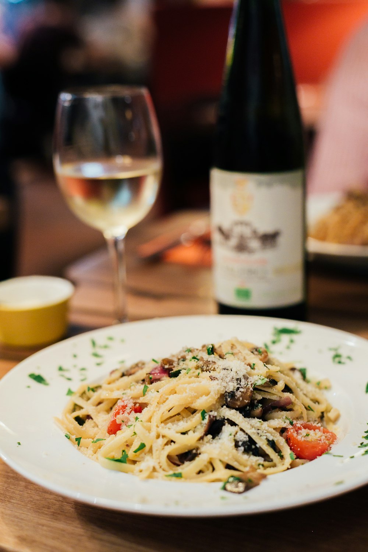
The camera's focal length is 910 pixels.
### Does the wine bottle label at (258, 238) fit in 3 cm of space side to side?
1: Yes
2: No
2: No

### Estimate the halved cherry tomato at (309, 440)'s real width, not how big it looks in the image.
2.9 cm

### How long is the wine bottle label at (258, 238), measured along its longest visible side?
1: 10.9 cm
2: 7.5 cm
3: 23.3 cm
4: 16.0 cm
1: 10.9 cm

### Okay, the wine glass at (108, 163) versus the halved cherry tomato at (309, 440): which one's closer to the camera?
1: the wine glass
2: the halved cherry tomato
2: the halved cherry tomato

### For a two-finger grasp, how wide is the glass stem at (119, 275)?
1.0 cm

### Check whether the wine glass at (108, 163) measures more than 20 cm from side to side.
1: No
2: Yes
1: No

### I'm wondering how far the glass stem at (119, 275) is from the wine bottle label at (258, 238).
1: 6.7 cm
2: 23.4 cm
3: 12.5 cm
3: 12.5 cm

